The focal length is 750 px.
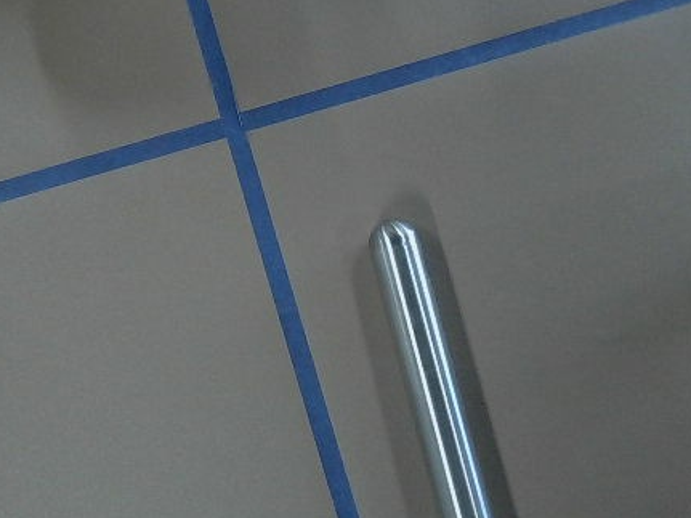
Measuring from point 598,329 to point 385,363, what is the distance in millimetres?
105

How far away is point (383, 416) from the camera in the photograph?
36.2cm

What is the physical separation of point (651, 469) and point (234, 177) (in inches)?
9.66

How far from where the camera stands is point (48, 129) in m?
0.355

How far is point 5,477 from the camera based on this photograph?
0.357 meters

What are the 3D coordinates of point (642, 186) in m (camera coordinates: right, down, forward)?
(0.145, -0.035, 0.363)

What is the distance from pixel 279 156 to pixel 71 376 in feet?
0.473

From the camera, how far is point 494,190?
0.362 m

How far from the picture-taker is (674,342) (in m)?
0.365

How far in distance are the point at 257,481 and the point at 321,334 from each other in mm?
76

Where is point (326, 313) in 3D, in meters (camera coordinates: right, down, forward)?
(-0.009, 0.026, 0.360)

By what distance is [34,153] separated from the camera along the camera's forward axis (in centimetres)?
35.5

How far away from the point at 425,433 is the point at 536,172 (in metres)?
0.136

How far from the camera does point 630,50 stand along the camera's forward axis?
1.188ft

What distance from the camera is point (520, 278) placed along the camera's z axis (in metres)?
0.363

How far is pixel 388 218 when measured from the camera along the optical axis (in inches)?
14.20

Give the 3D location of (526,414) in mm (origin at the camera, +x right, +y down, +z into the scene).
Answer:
(87, 75, 364)

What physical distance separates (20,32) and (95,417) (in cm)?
18.8
